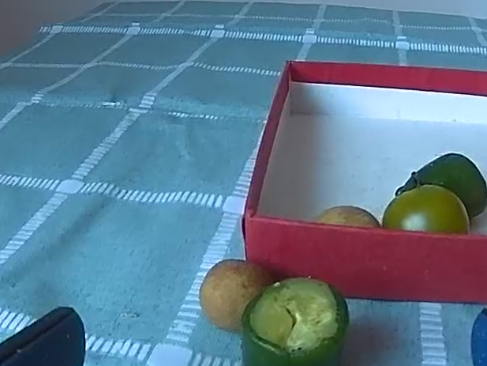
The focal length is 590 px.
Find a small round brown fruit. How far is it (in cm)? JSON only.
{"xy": [337, 216], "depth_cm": 22.2}
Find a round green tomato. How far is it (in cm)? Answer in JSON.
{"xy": [425, 209], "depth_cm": 22.0}
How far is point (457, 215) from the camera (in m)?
0.221
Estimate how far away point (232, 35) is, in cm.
57.3
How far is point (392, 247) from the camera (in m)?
0.205
